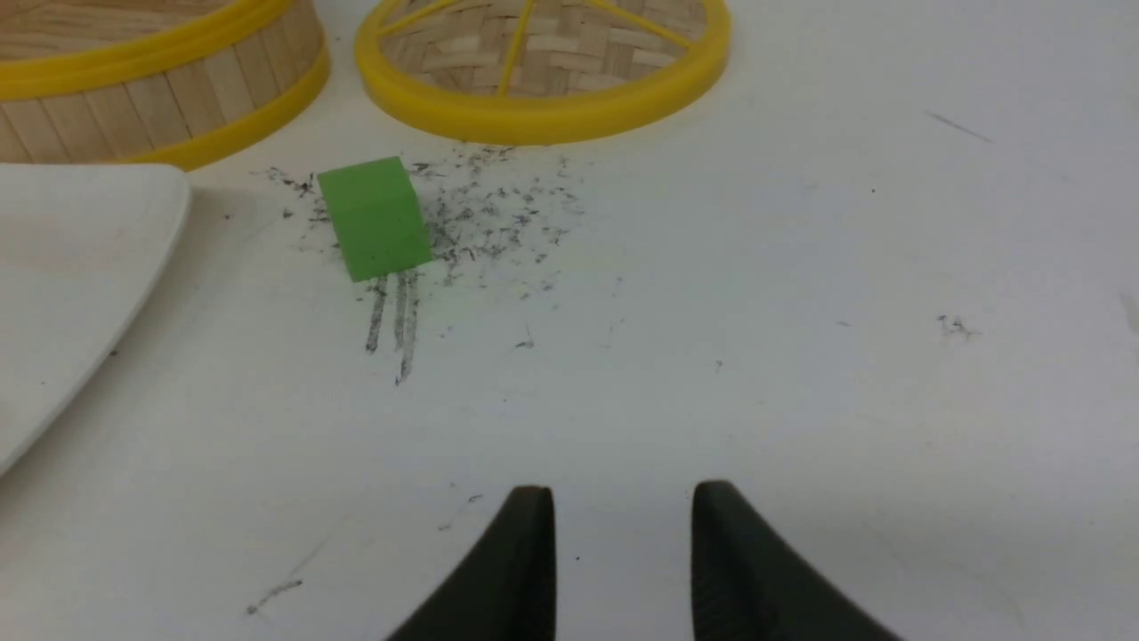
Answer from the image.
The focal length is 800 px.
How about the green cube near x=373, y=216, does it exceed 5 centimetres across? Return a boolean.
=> false
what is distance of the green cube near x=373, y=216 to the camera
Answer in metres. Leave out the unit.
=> 0.324
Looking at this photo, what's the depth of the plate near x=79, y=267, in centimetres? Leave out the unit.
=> 34.5
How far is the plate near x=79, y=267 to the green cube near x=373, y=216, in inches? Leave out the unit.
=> 5.2
